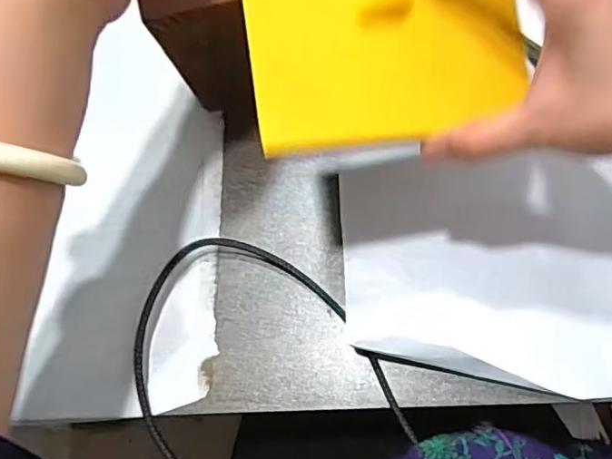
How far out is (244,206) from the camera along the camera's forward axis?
439 millimetres

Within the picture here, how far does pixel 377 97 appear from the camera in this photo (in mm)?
303

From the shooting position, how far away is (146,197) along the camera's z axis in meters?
0.45

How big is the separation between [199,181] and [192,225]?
33 mm

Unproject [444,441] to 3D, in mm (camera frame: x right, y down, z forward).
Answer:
(89, 138, 341)

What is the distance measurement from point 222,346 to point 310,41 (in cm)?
21.0

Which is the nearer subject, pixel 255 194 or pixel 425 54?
pixel 425 54

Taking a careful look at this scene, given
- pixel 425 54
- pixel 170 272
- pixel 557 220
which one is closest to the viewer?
pixel 425 54

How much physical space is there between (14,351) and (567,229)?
13.43 inches

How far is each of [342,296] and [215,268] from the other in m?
0.09

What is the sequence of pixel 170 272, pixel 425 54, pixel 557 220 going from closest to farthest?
pixel 425 54 < pixel 557 220 < pixel 170 272

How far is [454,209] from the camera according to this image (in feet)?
1.31

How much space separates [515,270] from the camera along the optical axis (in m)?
0.37

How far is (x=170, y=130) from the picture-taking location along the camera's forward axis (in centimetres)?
46.6

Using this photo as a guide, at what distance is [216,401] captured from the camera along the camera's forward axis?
0.40 m

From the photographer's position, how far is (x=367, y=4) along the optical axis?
0.31 metres

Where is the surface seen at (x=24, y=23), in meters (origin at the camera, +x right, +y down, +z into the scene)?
(-0.120, -0.089, 0.309)

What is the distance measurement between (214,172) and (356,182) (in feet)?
0.34

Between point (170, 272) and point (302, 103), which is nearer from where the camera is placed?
point (302, 103)

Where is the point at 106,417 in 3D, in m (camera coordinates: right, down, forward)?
(-0.128, 0.129, 0.404)

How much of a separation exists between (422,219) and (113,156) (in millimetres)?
256

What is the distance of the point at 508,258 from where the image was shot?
1.241 ft

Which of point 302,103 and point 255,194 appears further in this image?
point 255,194
